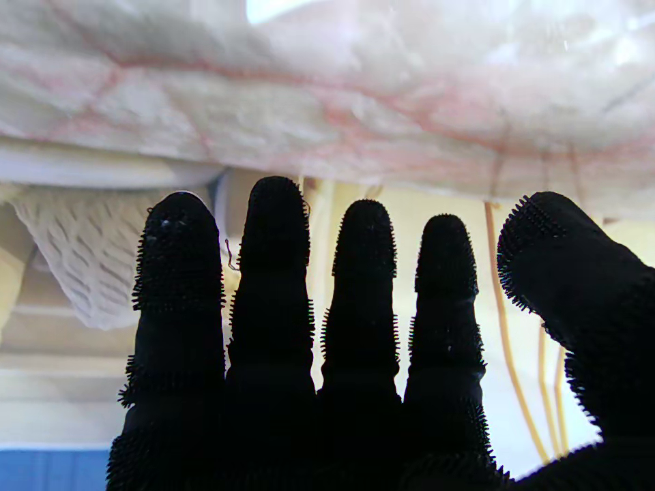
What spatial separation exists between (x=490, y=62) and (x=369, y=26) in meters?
0.075

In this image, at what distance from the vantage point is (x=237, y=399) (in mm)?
84

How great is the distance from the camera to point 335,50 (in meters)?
0.222

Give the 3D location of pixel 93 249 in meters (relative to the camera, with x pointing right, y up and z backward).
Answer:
(-0.250, -0.005, -0.415)

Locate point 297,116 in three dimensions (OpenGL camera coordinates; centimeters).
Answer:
(-2.4, 10.5, -30.6)

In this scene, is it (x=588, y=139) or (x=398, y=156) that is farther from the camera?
(x=398, y=156)

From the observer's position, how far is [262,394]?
0.278 ft

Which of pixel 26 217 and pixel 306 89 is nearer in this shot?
pixel 306 89

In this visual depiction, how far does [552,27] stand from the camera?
0.184 meters

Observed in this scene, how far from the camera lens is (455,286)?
101 millimetres

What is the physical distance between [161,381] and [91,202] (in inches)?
16.76

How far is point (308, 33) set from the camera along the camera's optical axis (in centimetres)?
21.0

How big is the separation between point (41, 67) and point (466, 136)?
0.319 meters

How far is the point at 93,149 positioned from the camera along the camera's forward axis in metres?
0.418

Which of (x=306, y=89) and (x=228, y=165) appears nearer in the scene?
(x=306, y=89)

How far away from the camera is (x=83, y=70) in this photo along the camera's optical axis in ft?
0.896

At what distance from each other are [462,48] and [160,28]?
0.568 feet
